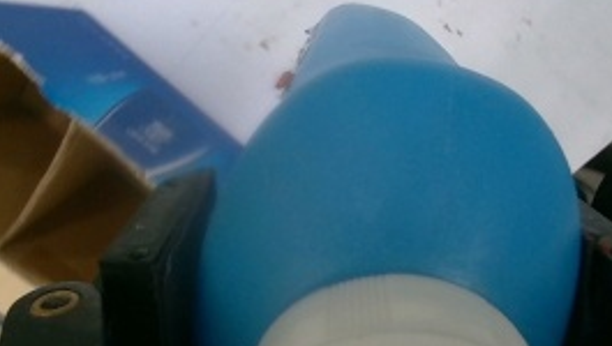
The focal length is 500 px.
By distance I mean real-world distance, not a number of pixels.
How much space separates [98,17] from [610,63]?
16.06 inches

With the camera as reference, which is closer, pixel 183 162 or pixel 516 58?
pixel 183 162

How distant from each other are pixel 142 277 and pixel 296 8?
35.1 cm

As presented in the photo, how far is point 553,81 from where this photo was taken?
1.305 feet

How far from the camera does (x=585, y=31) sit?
38.5 centimetres

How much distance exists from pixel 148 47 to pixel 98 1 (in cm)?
5.3

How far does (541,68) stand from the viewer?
0.395m

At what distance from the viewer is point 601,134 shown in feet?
1.341

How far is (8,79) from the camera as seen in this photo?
14.87 inches

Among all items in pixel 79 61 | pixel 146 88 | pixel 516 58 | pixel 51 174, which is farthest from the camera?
pixel 516 58

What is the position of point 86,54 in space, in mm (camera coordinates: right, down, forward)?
(-147, -79, 332)

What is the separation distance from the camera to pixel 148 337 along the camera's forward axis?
7.3 cm

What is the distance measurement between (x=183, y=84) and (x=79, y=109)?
0.502ft

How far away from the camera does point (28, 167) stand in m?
0.360

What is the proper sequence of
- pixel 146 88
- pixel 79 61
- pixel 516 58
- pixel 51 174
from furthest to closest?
pixel 516 58
pixel 146 88
pixel 79 61
pixel 51 174

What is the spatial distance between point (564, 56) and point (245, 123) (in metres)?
0.259

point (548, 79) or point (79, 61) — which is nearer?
point (79, 61)

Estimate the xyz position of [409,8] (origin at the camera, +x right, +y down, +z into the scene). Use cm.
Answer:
(8.0, -12.7, 38.6)

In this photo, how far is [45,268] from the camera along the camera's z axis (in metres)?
0.297

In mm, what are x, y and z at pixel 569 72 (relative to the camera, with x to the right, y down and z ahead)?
(208, -79, 395)

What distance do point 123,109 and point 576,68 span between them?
339 mm

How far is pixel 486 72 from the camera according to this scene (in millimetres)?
398
